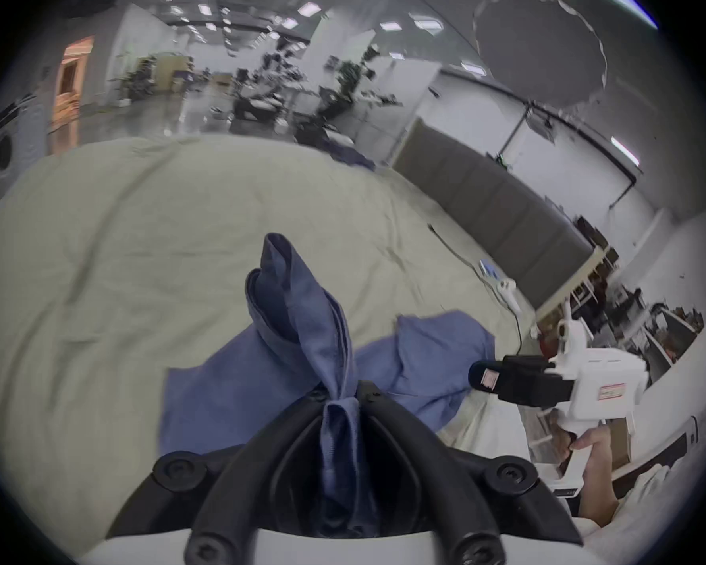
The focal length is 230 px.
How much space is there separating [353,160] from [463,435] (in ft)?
3.67

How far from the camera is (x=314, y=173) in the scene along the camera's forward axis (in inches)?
26.86

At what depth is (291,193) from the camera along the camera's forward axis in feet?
1.68

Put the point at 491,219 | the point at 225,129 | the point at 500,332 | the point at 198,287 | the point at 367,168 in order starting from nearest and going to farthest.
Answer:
the point at 198,287 → the point at 500,332 → the point at 491,219 → the point at 367,168 → the point at 225,129

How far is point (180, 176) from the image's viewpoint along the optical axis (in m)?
0.39

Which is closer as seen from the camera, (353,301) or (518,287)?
(353,301)

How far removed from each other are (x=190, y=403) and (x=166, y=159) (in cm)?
64.6

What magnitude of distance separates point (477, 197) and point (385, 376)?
94.2 cm

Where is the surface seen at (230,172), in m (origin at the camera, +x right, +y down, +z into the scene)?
(-0.313, -0.284, 0.480)

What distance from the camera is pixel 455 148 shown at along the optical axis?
0.91 metres

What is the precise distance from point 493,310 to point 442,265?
0.625 ft

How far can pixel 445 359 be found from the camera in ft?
1.00

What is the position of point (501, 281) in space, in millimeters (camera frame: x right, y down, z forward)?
(498, -4, 655)

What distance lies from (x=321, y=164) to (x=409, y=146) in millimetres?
644

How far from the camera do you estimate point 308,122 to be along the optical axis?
2.17 meters

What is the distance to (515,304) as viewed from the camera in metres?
0.59

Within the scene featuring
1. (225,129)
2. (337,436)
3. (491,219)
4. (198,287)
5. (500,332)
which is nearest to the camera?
(337,436)

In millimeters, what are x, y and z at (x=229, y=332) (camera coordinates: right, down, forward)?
(-137, 56, 221)

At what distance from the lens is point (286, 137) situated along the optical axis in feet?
8.79

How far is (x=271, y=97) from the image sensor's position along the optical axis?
2.98 meters

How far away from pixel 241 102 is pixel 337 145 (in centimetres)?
320.7

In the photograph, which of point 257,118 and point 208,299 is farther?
point 257,118
